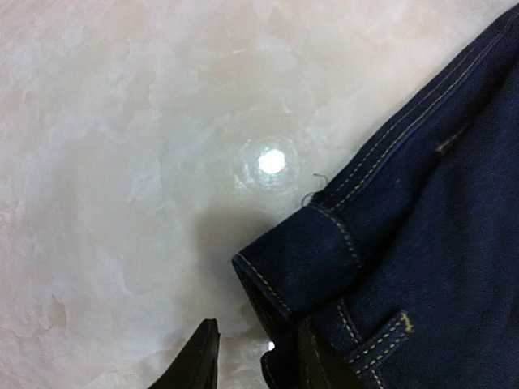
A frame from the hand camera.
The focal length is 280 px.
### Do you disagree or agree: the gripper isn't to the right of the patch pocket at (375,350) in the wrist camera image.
Agree.

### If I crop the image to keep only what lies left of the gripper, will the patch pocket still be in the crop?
No.

